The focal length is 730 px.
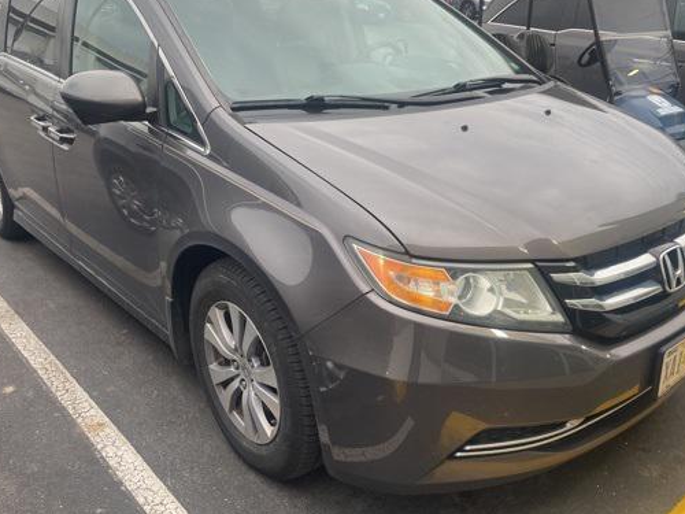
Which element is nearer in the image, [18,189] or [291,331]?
[291,331]

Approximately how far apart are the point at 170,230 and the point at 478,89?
139cm

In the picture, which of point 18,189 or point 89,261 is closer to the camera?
point 89,261

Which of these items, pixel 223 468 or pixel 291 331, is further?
pixel 223 468

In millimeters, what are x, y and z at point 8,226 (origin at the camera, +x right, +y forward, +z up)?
(-2078, 4575, 189)

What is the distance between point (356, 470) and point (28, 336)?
2.11 m

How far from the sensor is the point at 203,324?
261cm

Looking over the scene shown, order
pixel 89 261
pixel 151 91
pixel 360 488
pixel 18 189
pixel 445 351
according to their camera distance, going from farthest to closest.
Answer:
1. pixel 18 189
2. pixel 89 261
3. pixel 151 91
4. pixel 360 488
5. pixel 445 351

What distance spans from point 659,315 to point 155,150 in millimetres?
1814

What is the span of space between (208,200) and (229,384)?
65 centimetres

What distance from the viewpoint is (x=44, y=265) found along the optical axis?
4351mm

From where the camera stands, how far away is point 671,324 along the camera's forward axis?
87.3 inches

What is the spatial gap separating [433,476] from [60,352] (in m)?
2.06

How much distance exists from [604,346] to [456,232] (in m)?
0.53

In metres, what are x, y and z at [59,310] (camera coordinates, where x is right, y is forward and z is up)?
(-1.46, 3.79, -0.27)

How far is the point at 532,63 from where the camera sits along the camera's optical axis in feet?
13.5

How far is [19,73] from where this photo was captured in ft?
12.4

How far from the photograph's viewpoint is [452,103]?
2.81 m

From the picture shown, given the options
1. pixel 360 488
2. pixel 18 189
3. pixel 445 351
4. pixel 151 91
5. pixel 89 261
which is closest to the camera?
pixel 445 351

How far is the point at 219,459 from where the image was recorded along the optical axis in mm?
2648

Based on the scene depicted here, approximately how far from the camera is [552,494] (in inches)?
95.9

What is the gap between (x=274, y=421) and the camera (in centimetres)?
240

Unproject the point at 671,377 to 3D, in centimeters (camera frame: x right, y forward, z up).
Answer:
(102, 225, -37)
